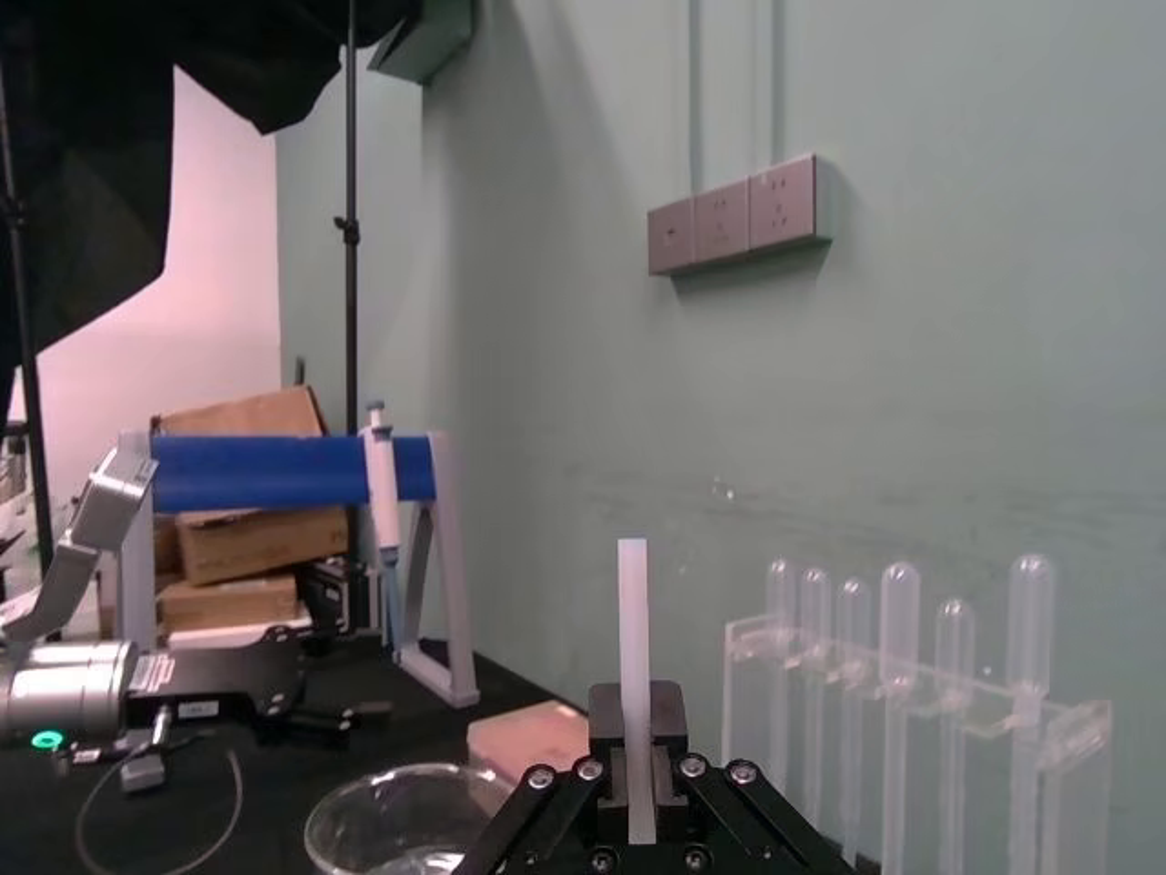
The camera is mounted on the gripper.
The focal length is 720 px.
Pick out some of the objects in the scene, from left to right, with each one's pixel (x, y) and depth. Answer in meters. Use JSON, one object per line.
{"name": "cardboard box", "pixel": [184, 606], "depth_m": 1.709}
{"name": "cardboard box", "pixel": [215, 545], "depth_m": 1.802}
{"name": "cardboard box", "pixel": [554, 733], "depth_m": 0.534}
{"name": "white pipette", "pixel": [780, 595], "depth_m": 0.349}
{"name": "wall power socket", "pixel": [784, 205], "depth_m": 0.787}
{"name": "white pipette", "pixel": [815, 593], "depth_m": 0.329}
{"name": "white pipette", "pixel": [855, 597], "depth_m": 0.307}
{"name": "white pipette", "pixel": [900, 582], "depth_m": 0.285}
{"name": "clear test tube rack", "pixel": [911, 764], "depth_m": 0.688}
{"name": "white pipette", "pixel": [955, 620], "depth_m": 0.270}
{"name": "white pipette", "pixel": [1032, 580], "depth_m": 0.256}

